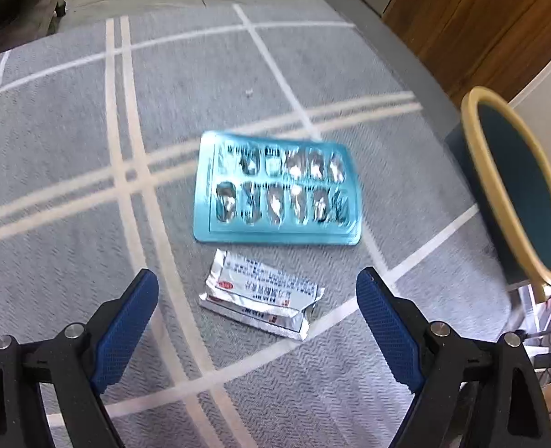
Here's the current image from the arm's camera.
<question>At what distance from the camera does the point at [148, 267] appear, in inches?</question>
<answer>Estimated at 5 inches.</answer>
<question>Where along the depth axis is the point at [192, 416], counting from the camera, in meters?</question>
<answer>About 0.11 meters from the camera.</answer>
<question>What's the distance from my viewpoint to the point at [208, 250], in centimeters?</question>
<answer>Somewhere near 14 centimeters.</answer>
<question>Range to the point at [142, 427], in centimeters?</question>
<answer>10 centimeters.</answer>
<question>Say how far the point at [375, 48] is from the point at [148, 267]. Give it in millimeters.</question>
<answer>It's about 308 millimeters.</answer>
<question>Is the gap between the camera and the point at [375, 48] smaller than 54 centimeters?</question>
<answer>yes</answer>
